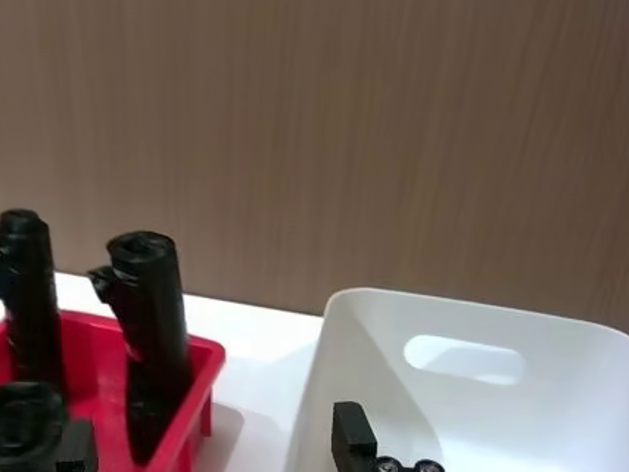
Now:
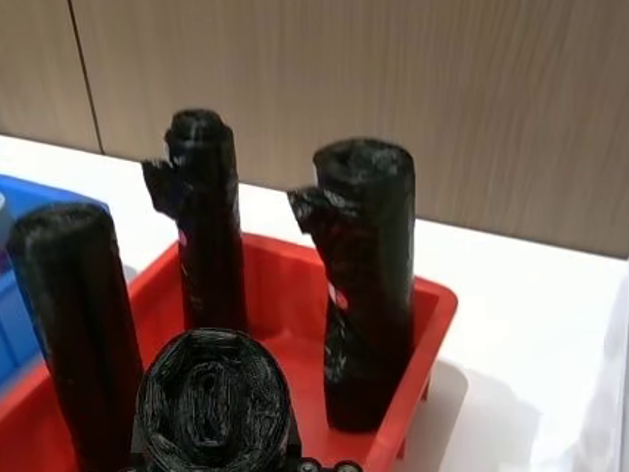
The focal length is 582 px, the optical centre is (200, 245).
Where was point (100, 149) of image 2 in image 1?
out of view
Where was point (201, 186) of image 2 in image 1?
[23, 270]
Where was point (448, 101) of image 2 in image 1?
[226, 204]
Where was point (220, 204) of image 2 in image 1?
[39, 284]
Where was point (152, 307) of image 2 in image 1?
out of view
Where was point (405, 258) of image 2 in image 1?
[178, 318]
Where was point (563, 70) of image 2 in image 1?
[300, 183]
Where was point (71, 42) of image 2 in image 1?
out of view
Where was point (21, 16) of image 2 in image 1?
out of view
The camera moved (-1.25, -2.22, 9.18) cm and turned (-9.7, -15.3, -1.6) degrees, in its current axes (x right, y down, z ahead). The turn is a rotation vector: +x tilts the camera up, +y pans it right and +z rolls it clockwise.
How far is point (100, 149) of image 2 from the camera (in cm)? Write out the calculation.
Match in image 1: out of view, so can't triangulate
Depth ~ 68.1 cm
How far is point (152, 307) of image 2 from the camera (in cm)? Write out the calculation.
Match in image 1: out of view, so can't triangulate
Depth ~ 36.7 cm
